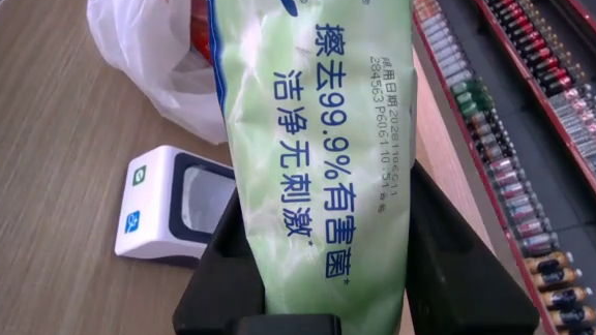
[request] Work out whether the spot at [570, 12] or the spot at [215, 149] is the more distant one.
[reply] The spot at [570, 12].
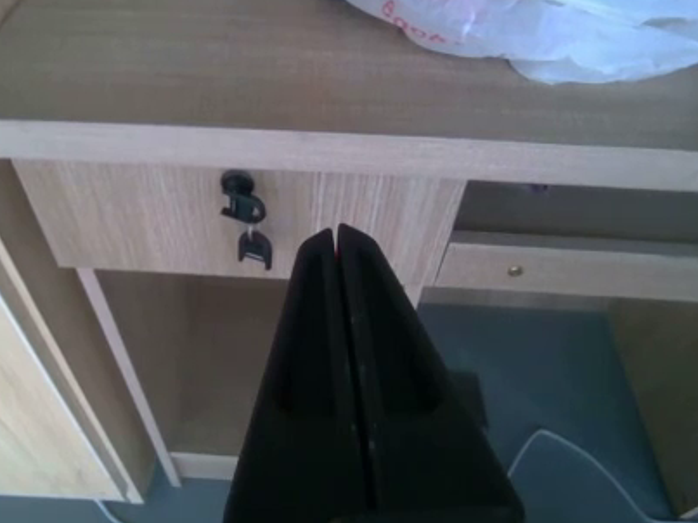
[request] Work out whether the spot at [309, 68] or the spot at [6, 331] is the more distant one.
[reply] The spot at [6, 331].
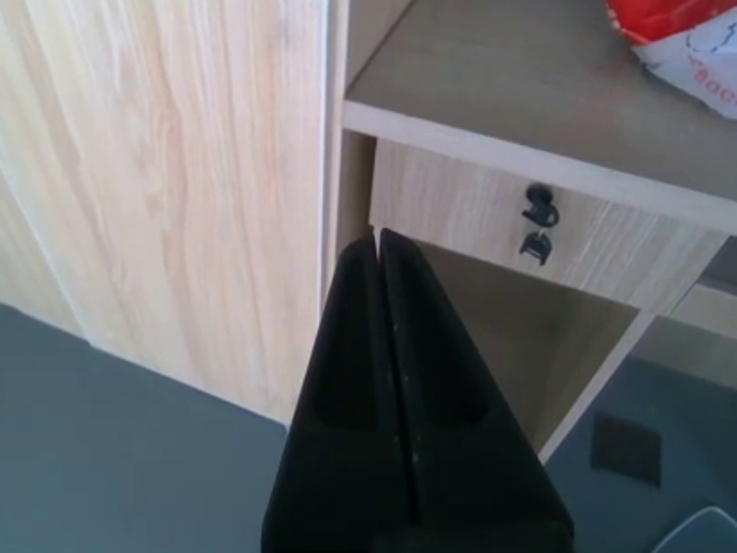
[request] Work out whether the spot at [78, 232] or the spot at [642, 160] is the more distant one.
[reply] The spot at [78, 232].
